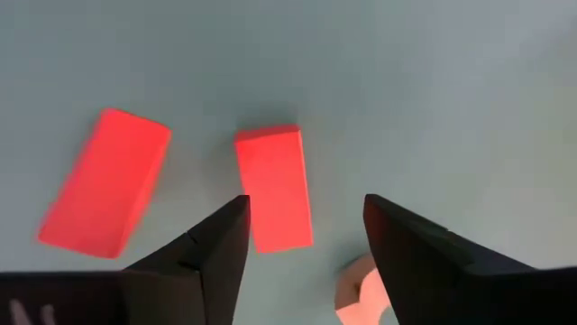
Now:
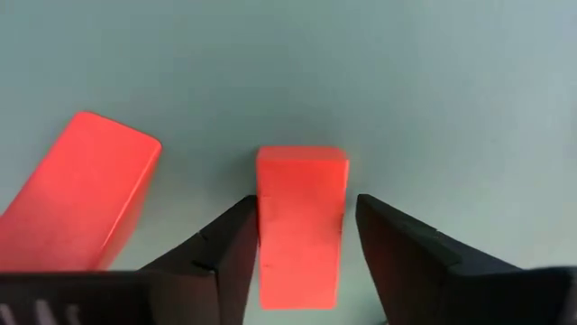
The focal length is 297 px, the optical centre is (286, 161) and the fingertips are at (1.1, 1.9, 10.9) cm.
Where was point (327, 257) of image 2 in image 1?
[300, 208]
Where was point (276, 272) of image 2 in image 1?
[262, 223]
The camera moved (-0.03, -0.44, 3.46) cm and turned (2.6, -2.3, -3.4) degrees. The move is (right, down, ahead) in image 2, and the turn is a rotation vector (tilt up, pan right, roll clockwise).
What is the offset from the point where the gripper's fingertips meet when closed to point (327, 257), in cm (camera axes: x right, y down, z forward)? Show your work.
Match in image 1: (300, 208)
Lens distortion: small
With the camera's turn undone = (300, 208) rotated by (-2.6, 2.3, 3.4) degrees = (309, 223)
Parallax in y = 223 - 257 = -34 px
Pixels from centre = 223 - 161 = 62 px
Depth = (focal length * move down - pixels from centre * move ahead) / parallax = (297 * (-0.44) - 62 * 3.46) / (-34) = (-130.68 - 214.52) / (-34) = -345.2 / (-34) = 10.2 cm
Right of the camera = (x - centre x) * depth / focal length = (327 - 286) * 10.2 / 297 = 1.4 cm
Down from the camera = (y - centre y) * depth / focal length = (257 - 161) * 10.2 / 297 = 3.3 cm
Offset = (right, down, depth) - fingertips = (1.4, 3.3, 10.2) - (1.1, 1.9, 10.9) = (0.3, 1.4, -0.7) cm
If I closed now, would that point be between the fingertips? maybe
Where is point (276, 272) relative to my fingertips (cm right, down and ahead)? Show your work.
Match in image 1: (262, 223)
Lens distortion: small
With the camera's turn undone = (262, 223) rotated by (-2.6, 2.3, 3.4) degrees = (270, 236)
Parallax in y = 236 - 272 = -36 px
Pixels from centre = 236 - 161 = 75 px
Depth = (focal length * move down - pixels from centre * move ahead) / parallax = (297 * (-0.44) - 75 * 3.46) / (-36) = (-130.68 - 259.5) / (-36) = -390.18 / (-36) = 10.8 cm
Right of the camera = (x - centre x) * depth / focal length = (276 - 286) * 10.8 / 297 = -0.4 cm
Down from the camera = (y - centre y) * depth / focal length = (272 - 161) * 10.8 / 297 = 4.0 cm
Offset = (right, down, depth) - fingertips = (-0.4, 4.0, 10.8) - (1.1, 1.9, 10.9) = (-1.5, 2.1, -0.1) cm
If I closed now, would that point be between the fingertips? no
